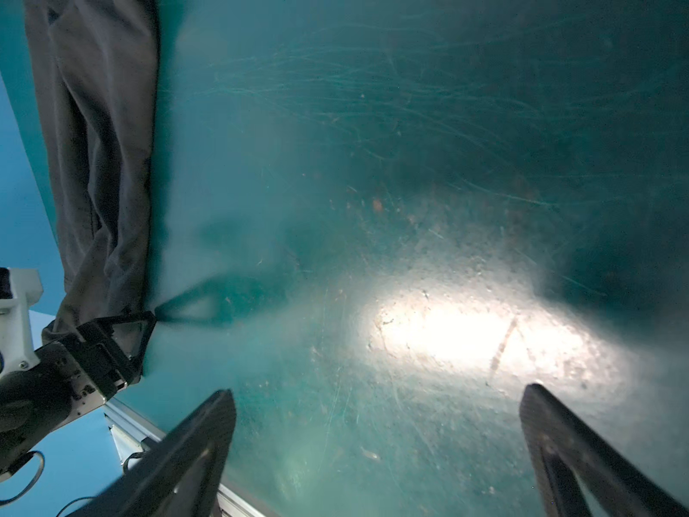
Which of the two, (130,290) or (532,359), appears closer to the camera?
(532,359)

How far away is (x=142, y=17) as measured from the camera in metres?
0.219

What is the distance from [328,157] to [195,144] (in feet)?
0.431

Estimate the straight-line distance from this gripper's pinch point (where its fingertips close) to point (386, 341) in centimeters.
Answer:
7.6

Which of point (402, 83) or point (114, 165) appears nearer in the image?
point (402, 83)

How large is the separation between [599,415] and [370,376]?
0.113m

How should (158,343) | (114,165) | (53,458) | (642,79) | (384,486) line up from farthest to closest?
(53,458), (158,343), (114,165), (384,486), (642,79)

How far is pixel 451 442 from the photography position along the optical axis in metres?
0.160

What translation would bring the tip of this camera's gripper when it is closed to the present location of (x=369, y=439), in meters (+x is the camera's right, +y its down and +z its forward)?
(0.012, 0.066, 0.102)

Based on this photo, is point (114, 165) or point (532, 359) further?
point (114, 165)

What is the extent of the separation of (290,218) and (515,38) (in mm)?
143

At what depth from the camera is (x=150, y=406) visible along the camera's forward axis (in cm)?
44.8

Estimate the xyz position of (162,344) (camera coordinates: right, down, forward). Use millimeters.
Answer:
(-215, 96, 366)

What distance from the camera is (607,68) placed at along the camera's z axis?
0.290 feet

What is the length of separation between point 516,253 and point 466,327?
0.042m

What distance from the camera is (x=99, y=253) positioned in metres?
0.365

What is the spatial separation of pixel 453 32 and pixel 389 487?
246mm

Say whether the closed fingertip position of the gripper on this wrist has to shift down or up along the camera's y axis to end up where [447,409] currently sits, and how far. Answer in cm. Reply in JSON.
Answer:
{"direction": "down", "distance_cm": 3.0}

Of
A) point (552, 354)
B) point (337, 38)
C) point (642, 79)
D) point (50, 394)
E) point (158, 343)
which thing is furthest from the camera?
point (158, 343)

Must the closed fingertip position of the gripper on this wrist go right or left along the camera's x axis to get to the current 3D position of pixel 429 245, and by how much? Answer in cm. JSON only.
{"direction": "right", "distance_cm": 3.6}

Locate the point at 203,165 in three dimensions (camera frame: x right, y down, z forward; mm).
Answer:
(-109, -69, 233)

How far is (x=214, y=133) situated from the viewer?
0.216 meters

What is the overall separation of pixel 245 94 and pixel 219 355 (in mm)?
220

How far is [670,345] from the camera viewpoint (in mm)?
96

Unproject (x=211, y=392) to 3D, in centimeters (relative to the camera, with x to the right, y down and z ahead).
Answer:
(-13.9, 13.1, 32.2)

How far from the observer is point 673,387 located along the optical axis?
98 millimetres

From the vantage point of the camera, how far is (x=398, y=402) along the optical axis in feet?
0.575
